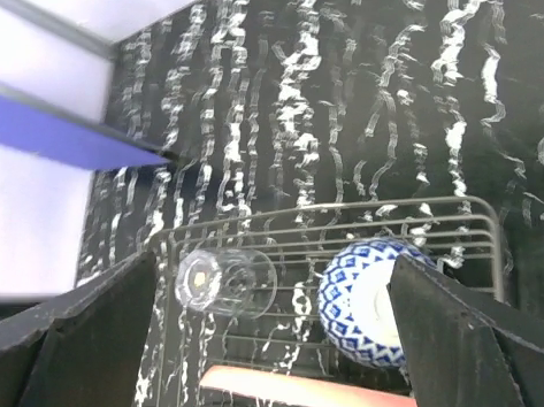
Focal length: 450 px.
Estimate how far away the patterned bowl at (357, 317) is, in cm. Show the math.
Real size ≈ 10.7 cm
Opposite edges: (351, 358), (388, 238)
Size in the image = √((388 - 351)² + (358 - 238)²) = 126 px
Distance from the camera = focal length × real size / size in the image = 450 × 10.7 / 126 = 38.2 cm
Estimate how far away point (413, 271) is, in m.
0.124
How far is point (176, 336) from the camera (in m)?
0.654
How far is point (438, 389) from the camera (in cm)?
10.4
